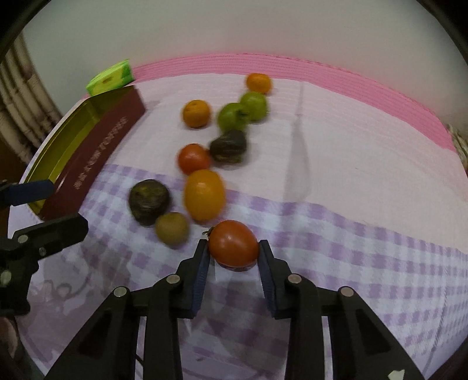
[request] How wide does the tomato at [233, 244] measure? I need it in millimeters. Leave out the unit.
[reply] 31
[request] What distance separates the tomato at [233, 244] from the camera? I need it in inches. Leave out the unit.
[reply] 4.0
